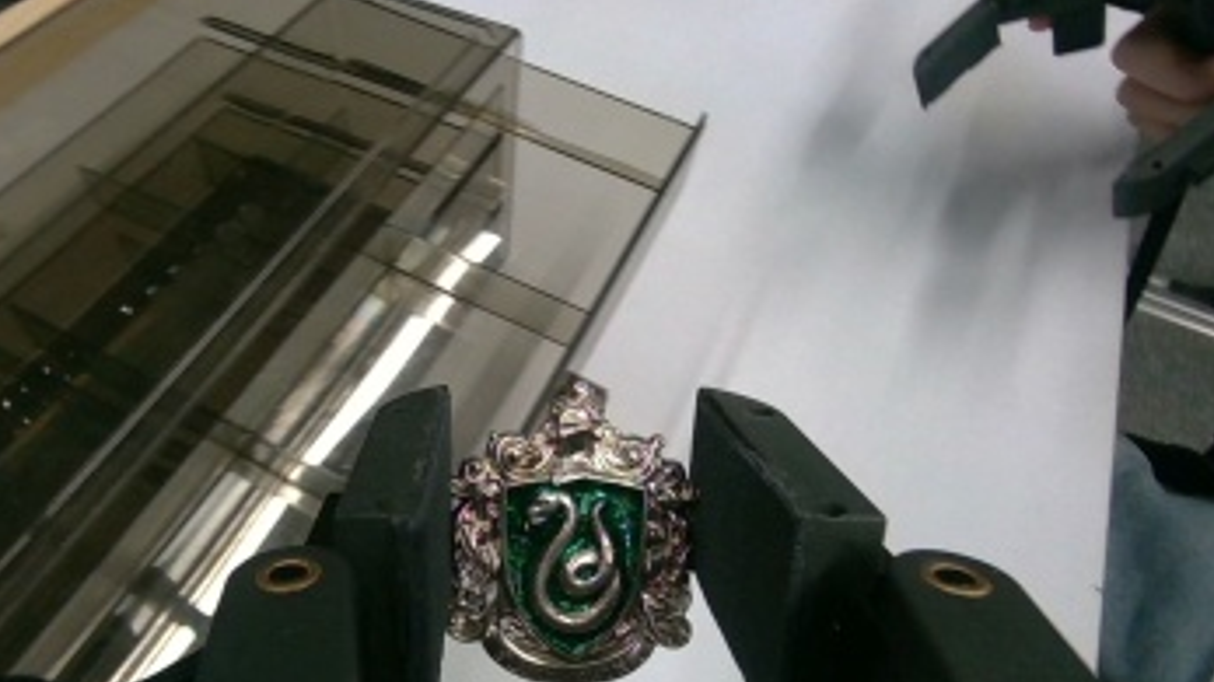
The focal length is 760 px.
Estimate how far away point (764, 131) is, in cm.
38.4
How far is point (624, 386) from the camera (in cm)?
29.8
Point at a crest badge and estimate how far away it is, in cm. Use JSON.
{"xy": [572, 599], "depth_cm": 8.5}
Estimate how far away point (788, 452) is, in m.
0.083
